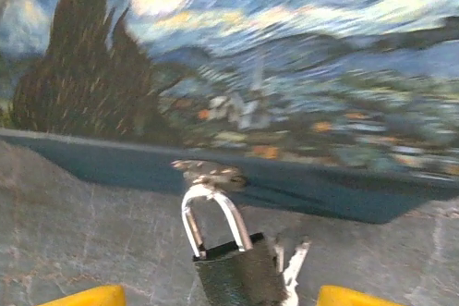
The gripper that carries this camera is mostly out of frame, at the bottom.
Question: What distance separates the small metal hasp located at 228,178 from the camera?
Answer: In this image, the depth of the small metal hasp located at 228,178 is roughly 12.5 cm.

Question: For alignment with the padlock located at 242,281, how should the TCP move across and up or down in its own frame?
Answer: The sideways and vertical offset from the gripper's axis to the padlock located at 242,281 is 0.8 cm right and 3.2 cm down.

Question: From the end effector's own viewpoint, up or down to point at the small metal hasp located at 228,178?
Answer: Per the wrist feed, pointing the jaws at the small metal hasp located at 228,178 needs a move up.

